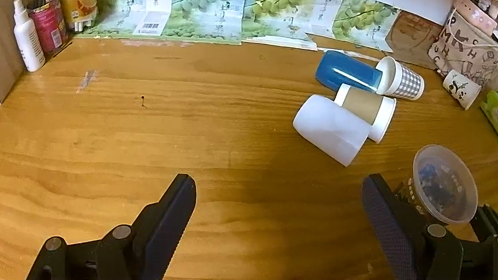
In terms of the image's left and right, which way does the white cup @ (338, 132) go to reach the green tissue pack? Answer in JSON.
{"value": "right"}
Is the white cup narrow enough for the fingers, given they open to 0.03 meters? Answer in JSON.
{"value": false}
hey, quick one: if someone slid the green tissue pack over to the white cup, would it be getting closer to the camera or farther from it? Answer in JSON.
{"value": "closer"}
